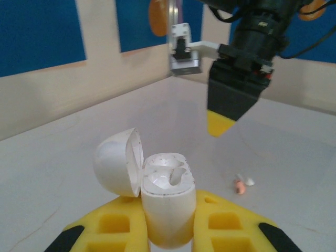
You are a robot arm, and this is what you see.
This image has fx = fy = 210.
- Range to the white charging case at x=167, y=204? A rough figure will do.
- Roughly 7 centimeters.
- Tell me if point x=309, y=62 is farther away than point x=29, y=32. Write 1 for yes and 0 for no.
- 1
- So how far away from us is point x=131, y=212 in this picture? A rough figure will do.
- 7 centimeters from the camera.
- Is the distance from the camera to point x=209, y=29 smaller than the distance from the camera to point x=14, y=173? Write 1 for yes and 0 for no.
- 0
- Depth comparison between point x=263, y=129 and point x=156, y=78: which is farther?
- Point x=156, y=78 is further away.
